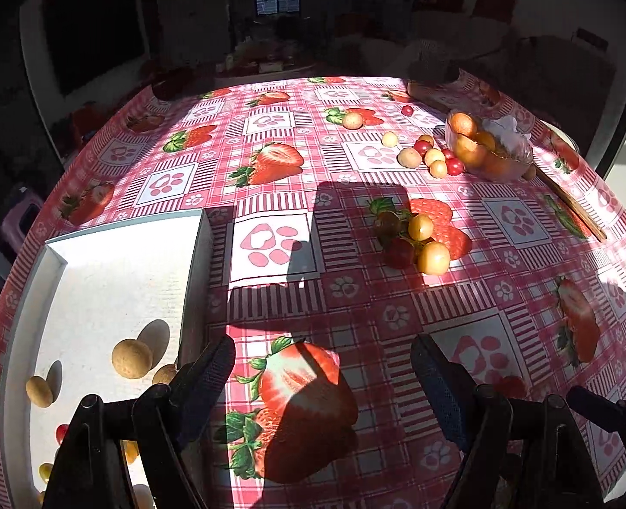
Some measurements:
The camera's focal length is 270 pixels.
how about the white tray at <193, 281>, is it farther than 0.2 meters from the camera nope
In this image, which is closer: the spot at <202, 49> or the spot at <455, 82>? the spot at <455, 82>
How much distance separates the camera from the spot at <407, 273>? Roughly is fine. 0.18 meters
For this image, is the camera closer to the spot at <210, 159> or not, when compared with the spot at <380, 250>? nope
